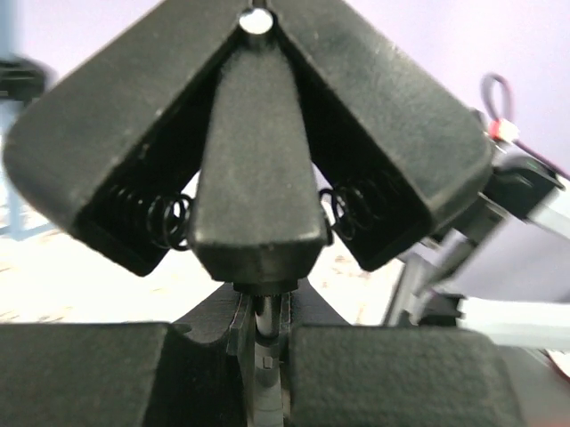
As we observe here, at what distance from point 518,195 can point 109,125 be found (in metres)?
0.458

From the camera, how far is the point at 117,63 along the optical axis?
70mm

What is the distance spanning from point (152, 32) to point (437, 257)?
0.887 meters

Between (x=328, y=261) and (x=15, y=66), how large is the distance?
574 millimetres

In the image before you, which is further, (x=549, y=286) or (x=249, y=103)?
(x=549, y=286)

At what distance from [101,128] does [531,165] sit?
47.3cm

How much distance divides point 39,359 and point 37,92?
35.6 cm

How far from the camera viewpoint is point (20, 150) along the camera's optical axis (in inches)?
2.45

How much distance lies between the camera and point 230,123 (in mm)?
67

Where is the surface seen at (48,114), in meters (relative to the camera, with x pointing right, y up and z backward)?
(-0.045, 0.019, -0.064)

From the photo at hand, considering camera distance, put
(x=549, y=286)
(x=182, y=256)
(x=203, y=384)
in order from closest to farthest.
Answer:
(x=203, y=384) → (x=182, y=256) → (x=549, y=286)

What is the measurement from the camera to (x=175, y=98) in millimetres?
68

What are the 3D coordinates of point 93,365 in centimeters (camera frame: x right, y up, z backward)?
(-1.8, -1.4, -3.2)

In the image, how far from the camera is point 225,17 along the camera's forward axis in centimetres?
7.3

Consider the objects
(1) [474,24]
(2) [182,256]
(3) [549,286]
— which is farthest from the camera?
(3) [549,286]

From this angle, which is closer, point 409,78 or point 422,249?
point 409,78

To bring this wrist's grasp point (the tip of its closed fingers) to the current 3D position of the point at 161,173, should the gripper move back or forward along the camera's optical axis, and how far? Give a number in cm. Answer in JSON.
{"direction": "back", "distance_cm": 7.8}

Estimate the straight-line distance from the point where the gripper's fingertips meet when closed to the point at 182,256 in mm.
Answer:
448

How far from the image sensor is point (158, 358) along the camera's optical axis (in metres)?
0.036

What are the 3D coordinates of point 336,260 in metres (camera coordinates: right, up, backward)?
(0.101, -0.089, -0.735)

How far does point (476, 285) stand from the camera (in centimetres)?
83.7

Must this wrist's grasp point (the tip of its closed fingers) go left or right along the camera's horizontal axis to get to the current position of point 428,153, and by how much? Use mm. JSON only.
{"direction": "right", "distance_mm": 32}

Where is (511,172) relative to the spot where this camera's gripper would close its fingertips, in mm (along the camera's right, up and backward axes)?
(270, 73, -257)

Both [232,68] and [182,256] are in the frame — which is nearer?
[232,68]

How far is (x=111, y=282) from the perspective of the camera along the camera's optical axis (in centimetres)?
48.1

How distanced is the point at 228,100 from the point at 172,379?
0.166 ft

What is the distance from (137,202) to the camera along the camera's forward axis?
0.225ft
